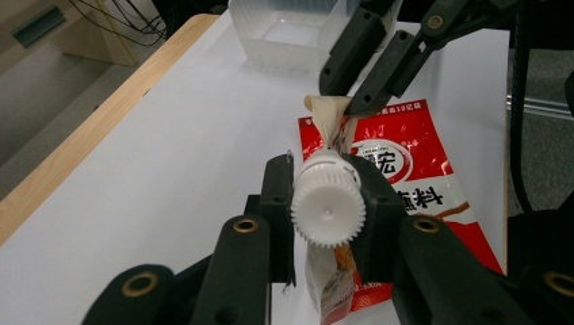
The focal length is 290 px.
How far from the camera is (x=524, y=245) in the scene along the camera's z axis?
1.189ft

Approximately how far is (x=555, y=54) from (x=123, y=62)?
2.036m

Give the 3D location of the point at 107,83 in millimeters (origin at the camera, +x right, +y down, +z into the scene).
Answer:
(-923, -406, 1507)

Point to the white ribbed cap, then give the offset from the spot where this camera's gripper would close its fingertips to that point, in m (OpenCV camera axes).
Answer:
(329, 206), offset (0.000, 0.004, -0.041)

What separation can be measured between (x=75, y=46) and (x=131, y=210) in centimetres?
174.3

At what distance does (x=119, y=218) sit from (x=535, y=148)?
48.75 inches

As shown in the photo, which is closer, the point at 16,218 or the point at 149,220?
the point at 149,220

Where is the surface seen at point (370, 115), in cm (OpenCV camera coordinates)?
(4.0, -2.2, 13.9)

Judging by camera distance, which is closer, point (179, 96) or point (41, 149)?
point (179, 96)

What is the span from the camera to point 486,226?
0.278 m

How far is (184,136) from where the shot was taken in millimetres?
395

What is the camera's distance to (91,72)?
1.579 m

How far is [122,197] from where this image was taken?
0.350m

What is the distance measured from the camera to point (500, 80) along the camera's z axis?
38.5 centimetres

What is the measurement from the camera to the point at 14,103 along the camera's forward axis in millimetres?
1487

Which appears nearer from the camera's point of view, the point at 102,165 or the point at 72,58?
the point at 102,165

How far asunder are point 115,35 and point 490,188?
164.7cm

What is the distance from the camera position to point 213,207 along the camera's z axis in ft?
1.073
